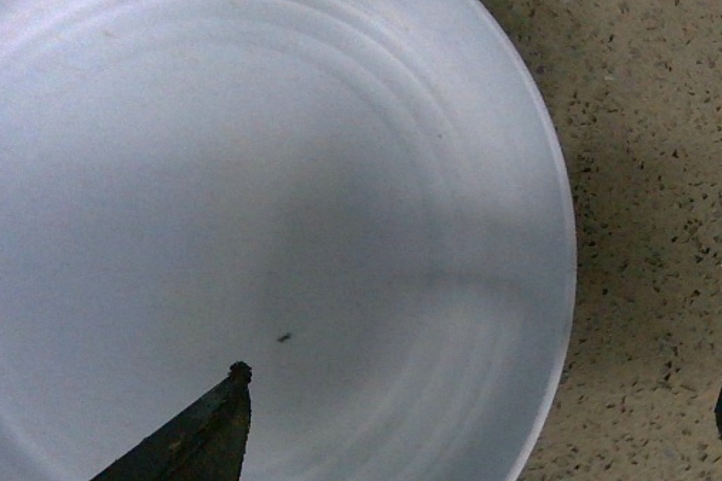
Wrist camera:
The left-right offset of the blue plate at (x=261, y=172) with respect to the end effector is 60 millimetres left.
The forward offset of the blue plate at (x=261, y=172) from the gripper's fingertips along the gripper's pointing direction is 87 millimetres.
